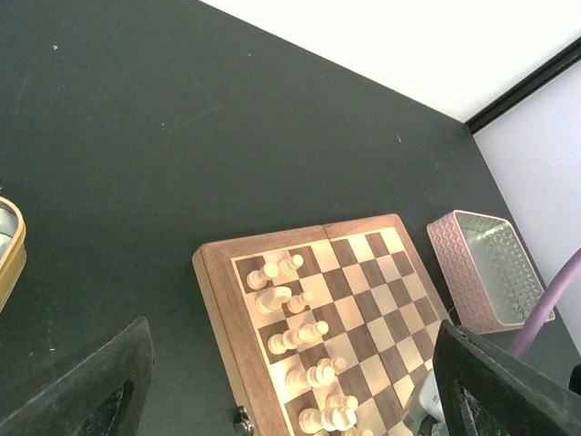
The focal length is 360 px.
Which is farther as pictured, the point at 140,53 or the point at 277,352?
the point at 140,53

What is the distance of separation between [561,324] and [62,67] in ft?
2.78

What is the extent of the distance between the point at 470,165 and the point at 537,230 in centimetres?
19.9

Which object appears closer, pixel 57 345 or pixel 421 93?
pixel 57 345

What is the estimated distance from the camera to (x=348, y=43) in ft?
2.15

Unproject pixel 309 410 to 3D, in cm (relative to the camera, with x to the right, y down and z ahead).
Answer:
(1.5, 15.1, 27.9)

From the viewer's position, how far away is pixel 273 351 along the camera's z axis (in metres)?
0.29

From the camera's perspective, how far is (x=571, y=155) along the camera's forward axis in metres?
0.72

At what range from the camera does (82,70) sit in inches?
13.84

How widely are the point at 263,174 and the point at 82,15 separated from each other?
0.849 ft

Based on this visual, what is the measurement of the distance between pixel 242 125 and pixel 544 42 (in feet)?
2.23

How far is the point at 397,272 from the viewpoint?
1.393 ft

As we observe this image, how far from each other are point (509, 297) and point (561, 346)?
143mm

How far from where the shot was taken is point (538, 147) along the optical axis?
30.41 inches

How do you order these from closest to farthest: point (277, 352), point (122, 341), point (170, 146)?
1. point (122, 341)
2. point (277, 352)
3. point (170, 146)

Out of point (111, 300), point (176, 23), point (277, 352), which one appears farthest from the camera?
point (176, 23)

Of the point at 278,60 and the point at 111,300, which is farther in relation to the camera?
the point at 278,60

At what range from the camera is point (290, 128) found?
19.11 inches

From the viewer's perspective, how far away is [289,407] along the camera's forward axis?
0.916 feet

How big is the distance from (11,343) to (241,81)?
14.95 inches

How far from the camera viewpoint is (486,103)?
846 mm

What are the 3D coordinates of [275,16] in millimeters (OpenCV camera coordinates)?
(-25, -333, 593)

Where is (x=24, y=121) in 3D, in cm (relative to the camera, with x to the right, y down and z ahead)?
(-22.3, -8.1, 29.9)
